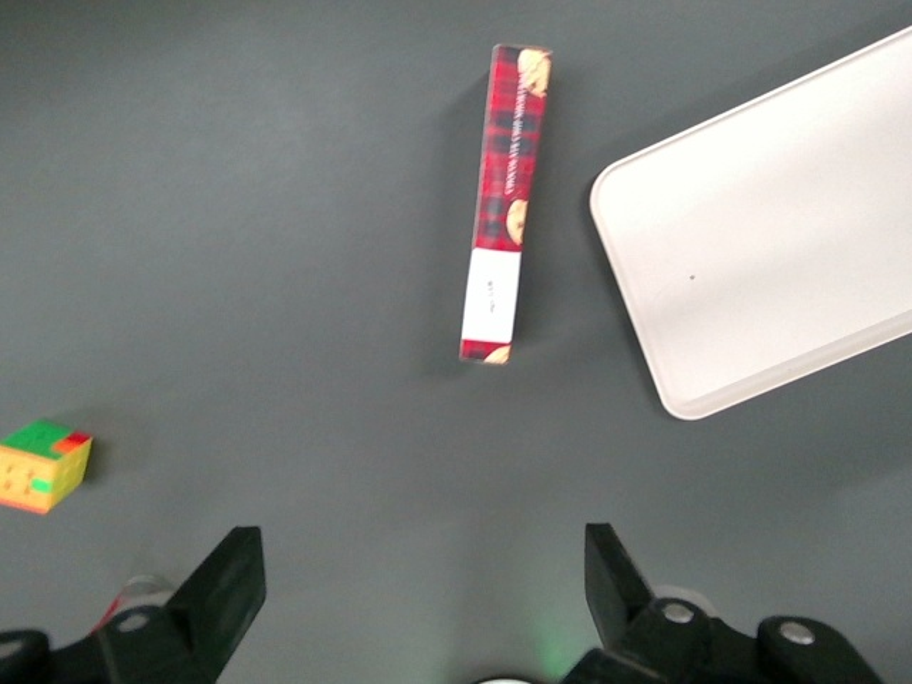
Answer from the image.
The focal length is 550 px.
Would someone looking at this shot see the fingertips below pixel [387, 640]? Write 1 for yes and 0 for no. 0.
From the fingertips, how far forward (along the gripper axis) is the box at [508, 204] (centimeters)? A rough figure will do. Approx. 27 centimeters.
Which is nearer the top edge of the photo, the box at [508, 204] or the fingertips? The box at [508, 204].
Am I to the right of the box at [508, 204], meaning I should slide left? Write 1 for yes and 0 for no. 0
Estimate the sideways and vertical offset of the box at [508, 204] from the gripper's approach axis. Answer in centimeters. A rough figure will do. 5 centimeters right, then 12 centimeters up.
